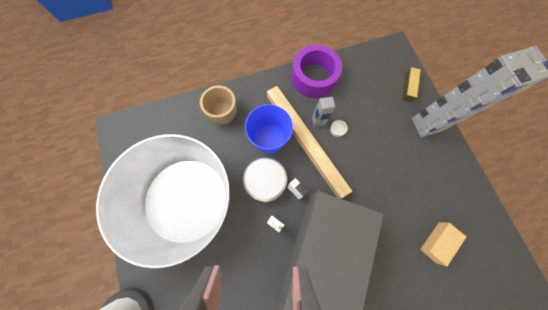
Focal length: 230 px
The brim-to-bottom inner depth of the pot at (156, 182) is 97 mm.
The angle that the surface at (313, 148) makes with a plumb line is 90 deg.
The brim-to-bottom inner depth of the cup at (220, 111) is 51 mm.
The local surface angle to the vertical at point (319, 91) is 0 deg.
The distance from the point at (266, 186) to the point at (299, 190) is 66 mm.
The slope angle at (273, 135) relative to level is 0 deg.
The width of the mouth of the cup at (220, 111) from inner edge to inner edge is 61 mm.
